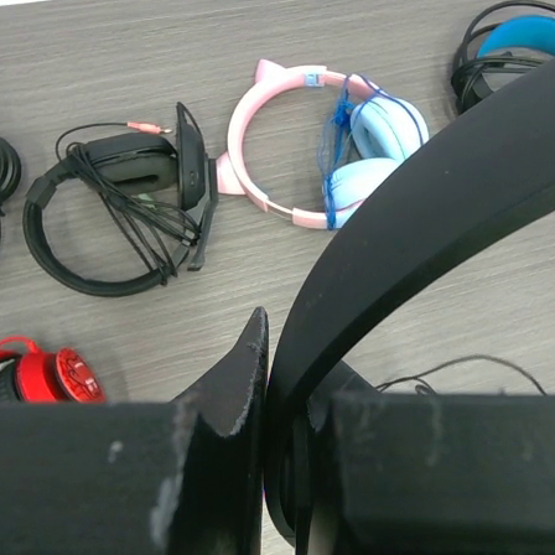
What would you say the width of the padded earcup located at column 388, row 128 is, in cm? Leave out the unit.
7.7
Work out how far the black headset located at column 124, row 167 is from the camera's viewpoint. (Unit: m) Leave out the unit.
0.442
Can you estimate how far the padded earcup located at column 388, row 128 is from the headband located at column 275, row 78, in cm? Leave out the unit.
14.1
